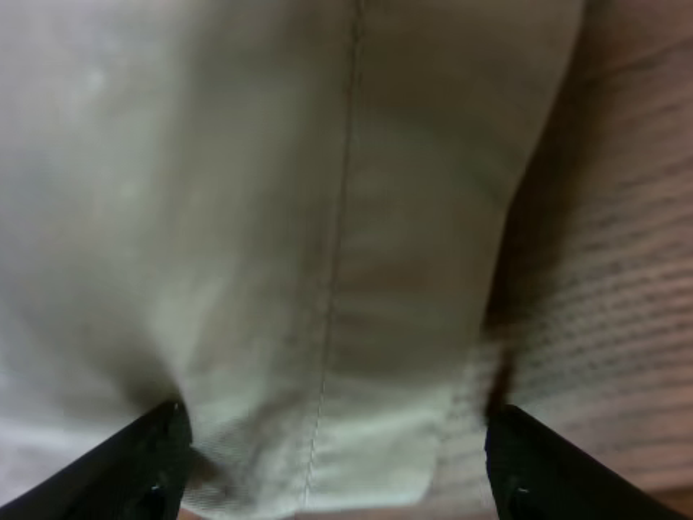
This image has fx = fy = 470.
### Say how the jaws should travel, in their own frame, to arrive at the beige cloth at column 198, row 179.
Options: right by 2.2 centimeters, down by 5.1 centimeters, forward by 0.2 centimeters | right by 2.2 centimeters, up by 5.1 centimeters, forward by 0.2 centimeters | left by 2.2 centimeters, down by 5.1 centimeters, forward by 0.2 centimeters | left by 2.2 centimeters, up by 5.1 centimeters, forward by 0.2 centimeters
left by 2.2 centimeters, up by 5.1 centimeters, forward by 0.2 centimeters

